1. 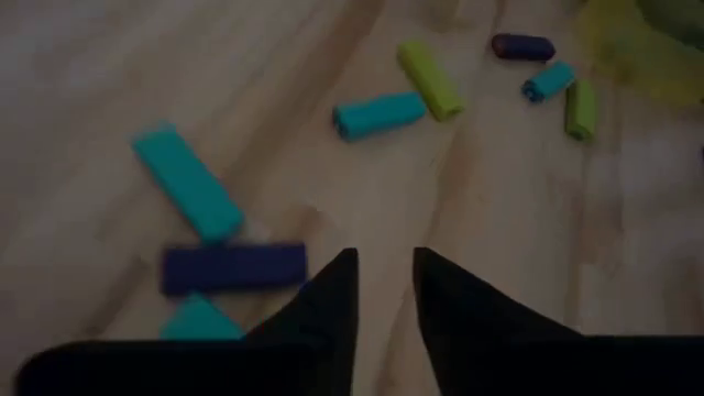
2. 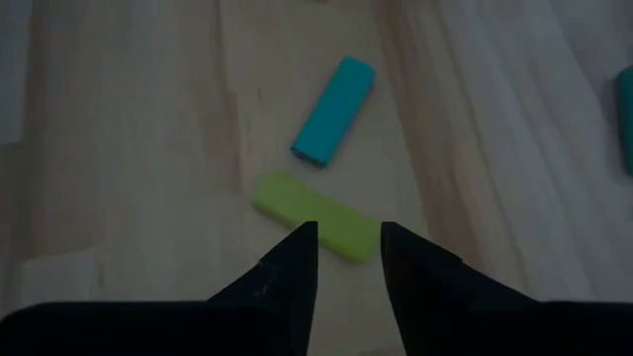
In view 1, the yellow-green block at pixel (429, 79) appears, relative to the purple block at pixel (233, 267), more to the right.
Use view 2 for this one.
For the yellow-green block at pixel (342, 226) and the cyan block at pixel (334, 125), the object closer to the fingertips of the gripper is the yellow-green block.
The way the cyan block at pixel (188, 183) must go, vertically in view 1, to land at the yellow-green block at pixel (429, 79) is up.
